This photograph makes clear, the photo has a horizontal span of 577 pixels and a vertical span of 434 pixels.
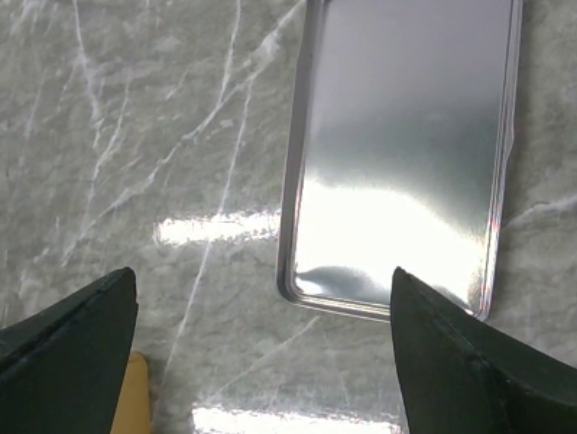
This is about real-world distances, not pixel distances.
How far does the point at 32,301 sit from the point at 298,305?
8.48 inches

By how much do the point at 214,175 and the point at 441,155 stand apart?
0.142 meters

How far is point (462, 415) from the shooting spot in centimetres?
8.8

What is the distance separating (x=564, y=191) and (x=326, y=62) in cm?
15.0

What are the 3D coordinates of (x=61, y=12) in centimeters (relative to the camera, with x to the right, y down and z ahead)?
(-17.3, -15.6, 42.7)

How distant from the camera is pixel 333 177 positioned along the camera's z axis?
1.085ft

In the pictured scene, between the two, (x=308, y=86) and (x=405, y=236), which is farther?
(x=308, y=86)

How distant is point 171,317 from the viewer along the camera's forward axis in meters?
0.370

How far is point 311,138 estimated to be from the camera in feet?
1.108

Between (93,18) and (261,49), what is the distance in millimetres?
145

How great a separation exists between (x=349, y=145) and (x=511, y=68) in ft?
0.309

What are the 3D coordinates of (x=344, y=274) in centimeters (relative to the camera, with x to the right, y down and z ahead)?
(3.2, 3.2, 32.4)

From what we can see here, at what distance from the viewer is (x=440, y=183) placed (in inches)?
12.07

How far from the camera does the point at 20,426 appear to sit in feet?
0.272

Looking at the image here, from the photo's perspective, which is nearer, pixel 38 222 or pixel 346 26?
pixel 346 26

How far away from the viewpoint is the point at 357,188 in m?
0.324

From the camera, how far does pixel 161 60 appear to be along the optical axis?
0.387m

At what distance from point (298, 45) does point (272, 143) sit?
0.203ft

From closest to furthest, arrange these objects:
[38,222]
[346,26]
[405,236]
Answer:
[405,236] → [346,26] → [38,222]

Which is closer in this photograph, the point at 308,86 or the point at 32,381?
the point at 32,381

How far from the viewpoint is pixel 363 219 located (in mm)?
322

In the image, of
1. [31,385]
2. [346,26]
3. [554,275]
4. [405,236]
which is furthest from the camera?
[346,26]

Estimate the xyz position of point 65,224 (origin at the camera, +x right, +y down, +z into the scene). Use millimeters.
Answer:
(-163, 6, 412)
